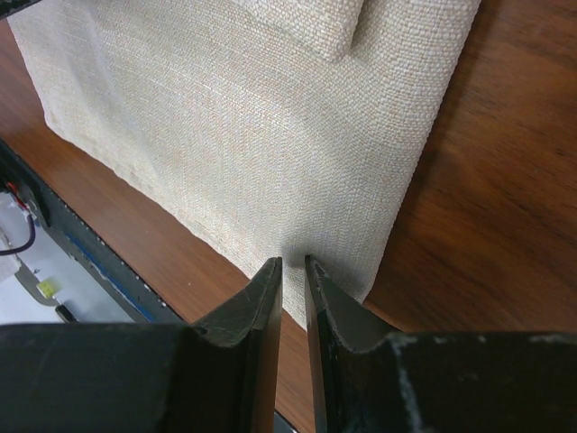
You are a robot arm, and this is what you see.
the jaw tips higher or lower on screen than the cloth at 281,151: lower
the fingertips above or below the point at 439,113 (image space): below
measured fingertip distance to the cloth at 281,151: 5 centimeters
